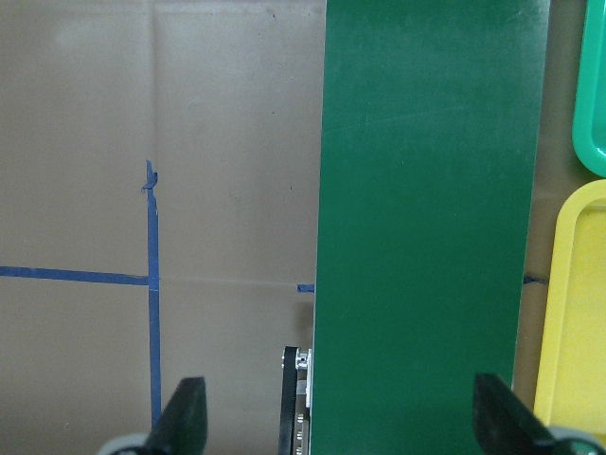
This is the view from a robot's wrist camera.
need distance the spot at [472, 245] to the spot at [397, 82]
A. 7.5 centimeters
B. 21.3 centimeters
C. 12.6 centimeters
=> C.
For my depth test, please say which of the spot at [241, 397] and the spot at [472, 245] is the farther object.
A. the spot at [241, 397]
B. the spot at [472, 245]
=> A.
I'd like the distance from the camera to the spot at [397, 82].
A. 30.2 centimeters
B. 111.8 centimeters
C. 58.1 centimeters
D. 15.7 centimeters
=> A.
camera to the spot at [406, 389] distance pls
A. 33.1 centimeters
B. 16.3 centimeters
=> A.
